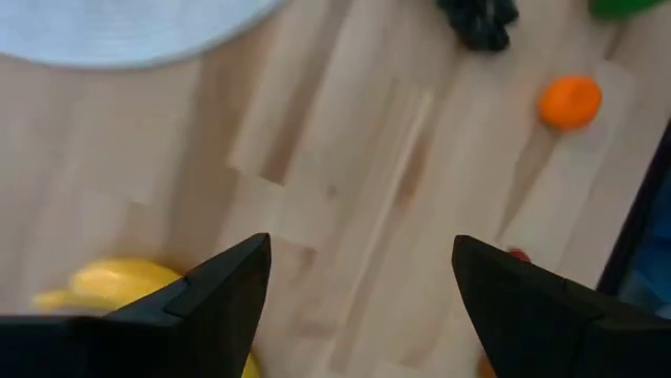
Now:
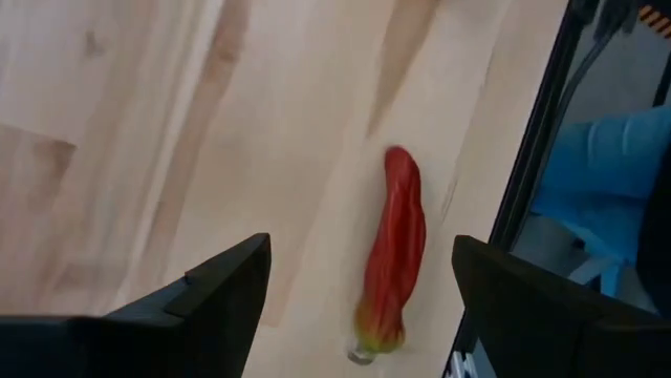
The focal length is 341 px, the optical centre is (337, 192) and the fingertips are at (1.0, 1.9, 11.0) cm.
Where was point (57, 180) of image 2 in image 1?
[306, 270]
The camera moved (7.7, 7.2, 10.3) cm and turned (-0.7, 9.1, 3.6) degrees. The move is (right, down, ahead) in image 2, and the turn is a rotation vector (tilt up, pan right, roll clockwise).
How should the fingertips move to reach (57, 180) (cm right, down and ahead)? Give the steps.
Match in image 1: (306, 270)
Lens distortion: small
Corrected for the turn = (306, 270) rotated by (0.7, -9.1, -3.6) degrees = (255, 271)
Shift in x = 255 - 57 = 198 px
Pixels from centre = 255 - 337 = -82 px
Depth = (focal length * move right - pixels from centre * move ahead) / shift = (341 * 7.7 - (-82) * 10.3) / 198 = (2625.7 - (-844.6)) / 198 = 3470.3 / 198 = 17.5 cm
Right of the camera ~ -14.6 cm
Down from the camera ~ -0.6 cm
Offset = (right, down, depth) - fingertips = (-14.6, -0.6, 17.5) - (1.0, 1.9, 11.0) = (-15.6, -2.5, 6.5) cm
Between the fingers? no
